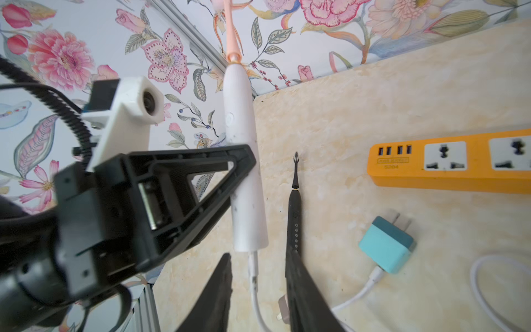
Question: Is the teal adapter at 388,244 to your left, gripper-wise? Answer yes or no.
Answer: No

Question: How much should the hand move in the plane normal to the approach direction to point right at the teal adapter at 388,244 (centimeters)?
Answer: Right: 14.1 centimeters, then down: 8.2 centimeters

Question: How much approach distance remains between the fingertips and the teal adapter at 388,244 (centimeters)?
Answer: 8.2 centimeters

